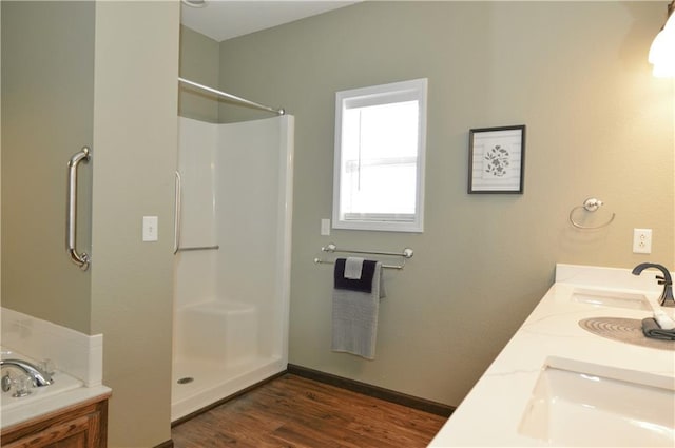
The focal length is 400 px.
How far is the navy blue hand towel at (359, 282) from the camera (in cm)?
248.6
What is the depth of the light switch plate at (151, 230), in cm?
181.9
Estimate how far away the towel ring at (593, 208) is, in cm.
197.2
